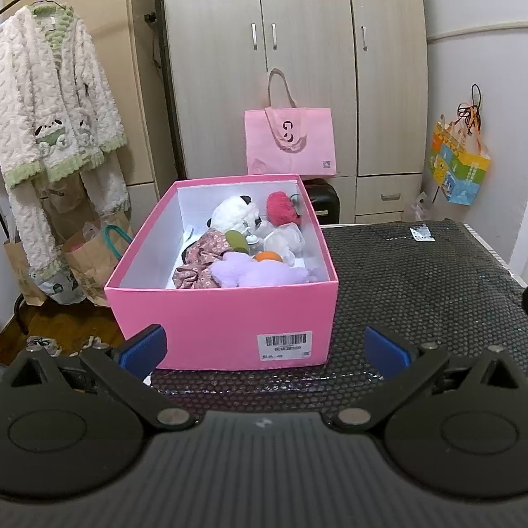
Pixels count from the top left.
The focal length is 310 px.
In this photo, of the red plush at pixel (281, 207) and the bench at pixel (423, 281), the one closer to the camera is the bench.
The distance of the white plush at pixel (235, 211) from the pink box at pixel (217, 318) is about 228mm.
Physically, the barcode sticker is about 51mm in length.
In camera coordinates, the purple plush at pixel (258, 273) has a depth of 349mm.
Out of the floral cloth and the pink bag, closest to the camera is the floral cloth.
